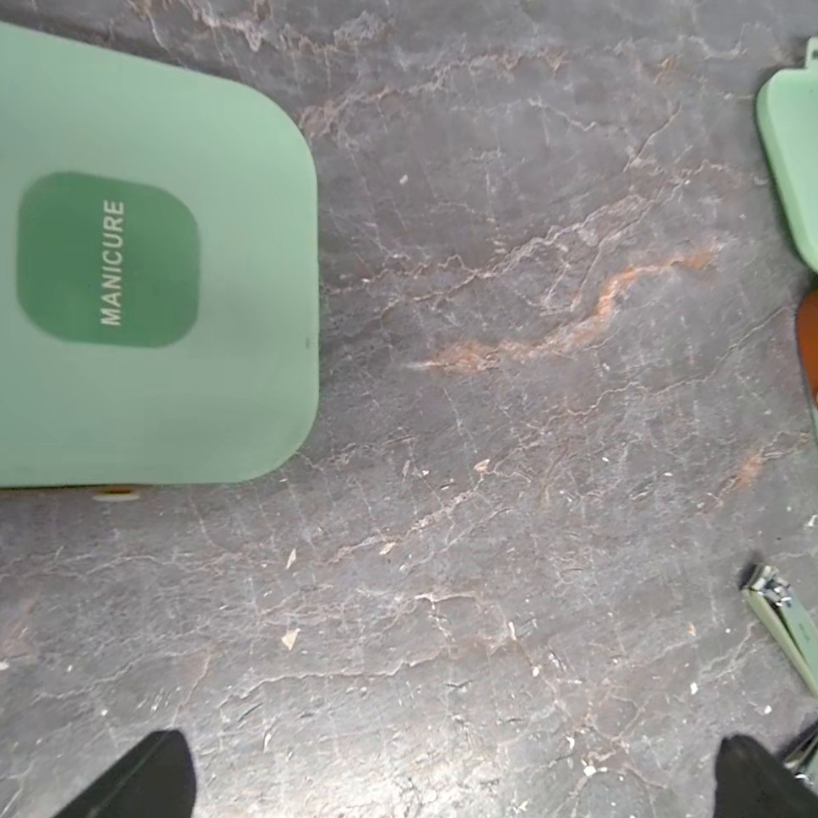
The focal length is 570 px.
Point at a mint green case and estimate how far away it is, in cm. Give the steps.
Position in the image: (78, 193)
Edge pixels: (71, 485), (80, 43)
Size in pixels = sqrt((80 - 71)^2 + (485 - 43)^2) = 442 px
True size: about 10.5 cm
Distance = focal length * true size / size in pixels = 570 * 10.5 / 442 = 13.5 cm
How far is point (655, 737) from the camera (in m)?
0.25
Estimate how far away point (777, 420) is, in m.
0.30
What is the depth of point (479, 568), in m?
0.22
